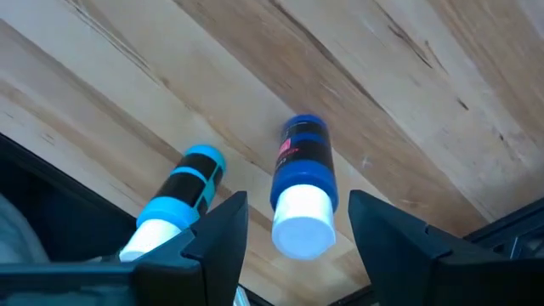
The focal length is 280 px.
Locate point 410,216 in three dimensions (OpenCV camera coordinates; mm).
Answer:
(39, 19, 81)

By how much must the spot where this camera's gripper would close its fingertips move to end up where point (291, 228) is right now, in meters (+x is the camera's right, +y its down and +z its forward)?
(-0.005, 0.012, 0.002)

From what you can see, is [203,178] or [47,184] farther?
[47,184]

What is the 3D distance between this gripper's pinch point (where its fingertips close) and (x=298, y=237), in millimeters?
17

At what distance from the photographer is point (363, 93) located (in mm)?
179

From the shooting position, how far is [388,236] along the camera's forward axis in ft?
0.249

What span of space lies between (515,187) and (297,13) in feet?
0.659

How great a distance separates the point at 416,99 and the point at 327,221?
0.114 metres

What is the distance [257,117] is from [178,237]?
0.447 feet

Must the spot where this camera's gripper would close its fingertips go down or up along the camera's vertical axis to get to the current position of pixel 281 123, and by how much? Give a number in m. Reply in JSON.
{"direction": "up", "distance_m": 0.040}

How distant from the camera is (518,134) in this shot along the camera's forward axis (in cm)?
18.1

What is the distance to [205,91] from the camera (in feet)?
0.621

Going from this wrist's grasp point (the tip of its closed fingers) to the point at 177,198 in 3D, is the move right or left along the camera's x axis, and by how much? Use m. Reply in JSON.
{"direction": "left", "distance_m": 0.068}

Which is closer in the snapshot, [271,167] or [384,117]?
[384,117]

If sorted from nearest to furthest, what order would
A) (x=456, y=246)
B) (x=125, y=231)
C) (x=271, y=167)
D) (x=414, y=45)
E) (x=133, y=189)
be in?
(x=456, y=246)
(x=414, y=45)
(x=271, y=167)
(x=133, y=189)
(x=125, y=231)

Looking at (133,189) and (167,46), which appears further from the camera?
(133,189)

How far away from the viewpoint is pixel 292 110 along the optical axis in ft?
0.622

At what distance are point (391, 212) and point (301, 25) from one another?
0.407 ft

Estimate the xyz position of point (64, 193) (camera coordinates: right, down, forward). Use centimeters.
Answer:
(-19.9, 3.7, 25.3)

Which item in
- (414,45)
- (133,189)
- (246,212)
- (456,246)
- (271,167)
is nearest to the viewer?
(456,246)

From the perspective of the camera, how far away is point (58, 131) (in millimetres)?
219

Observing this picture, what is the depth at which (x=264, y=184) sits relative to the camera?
0.737ft

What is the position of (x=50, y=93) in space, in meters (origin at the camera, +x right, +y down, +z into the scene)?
(-0.168, -0.045, 0.202)

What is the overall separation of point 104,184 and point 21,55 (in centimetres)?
11.2

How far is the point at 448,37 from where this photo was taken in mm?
157

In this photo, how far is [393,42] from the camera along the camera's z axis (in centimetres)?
16.1

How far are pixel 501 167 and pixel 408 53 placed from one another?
112 millimetres
